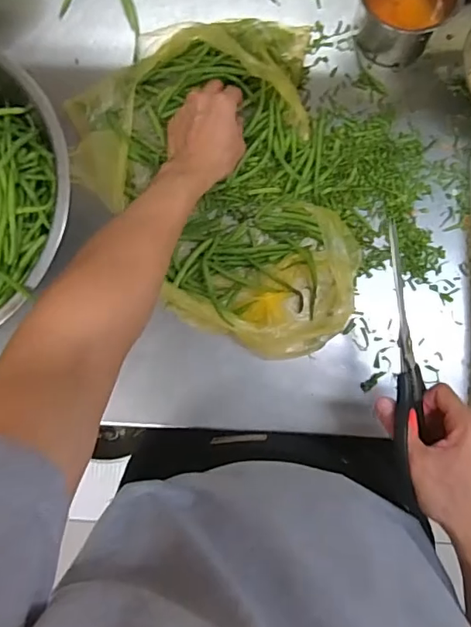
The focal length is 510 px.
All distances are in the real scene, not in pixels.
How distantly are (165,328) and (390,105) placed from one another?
38.3 centimetres

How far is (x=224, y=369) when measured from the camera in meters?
0.610

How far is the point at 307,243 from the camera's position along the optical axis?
0.590 meters

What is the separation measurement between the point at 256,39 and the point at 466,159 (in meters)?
0.289

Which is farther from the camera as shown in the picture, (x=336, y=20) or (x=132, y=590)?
(x=336, y=20)

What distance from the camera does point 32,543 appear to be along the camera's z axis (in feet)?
0.843

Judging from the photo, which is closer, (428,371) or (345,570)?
(345,570)

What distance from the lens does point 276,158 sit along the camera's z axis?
59.1cm

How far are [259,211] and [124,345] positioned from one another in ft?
0.901

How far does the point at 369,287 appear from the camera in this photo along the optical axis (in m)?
0.590

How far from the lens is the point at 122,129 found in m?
0.602

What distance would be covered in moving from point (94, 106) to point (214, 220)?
0.198 m

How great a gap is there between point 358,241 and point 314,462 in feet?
0.825

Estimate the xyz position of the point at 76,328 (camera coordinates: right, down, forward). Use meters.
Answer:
(-0.106, 0.009, 0.351)

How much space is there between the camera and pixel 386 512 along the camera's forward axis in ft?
1.452

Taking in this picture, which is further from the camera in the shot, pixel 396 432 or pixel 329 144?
pixel 329 144

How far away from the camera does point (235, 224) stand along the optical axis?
1.960 feet

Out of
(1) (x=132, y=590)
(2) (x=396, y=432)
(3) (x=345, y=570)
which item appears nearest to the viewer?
(1) (x=132, y=590)

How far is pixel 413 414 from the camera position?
0.446 m

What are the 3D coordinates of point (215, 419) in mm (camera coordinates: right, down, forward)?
(-21, 120, 605)

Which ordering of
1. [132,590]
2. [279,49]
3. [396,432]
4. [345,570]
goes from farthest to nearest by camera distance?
[279,49] > [396,432] > [345,570] > [132,590]

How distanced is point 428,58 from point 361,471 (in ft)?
1.635

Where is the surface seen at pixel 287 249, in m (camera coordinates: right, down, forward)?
(0.062, -0.075, 0.583)
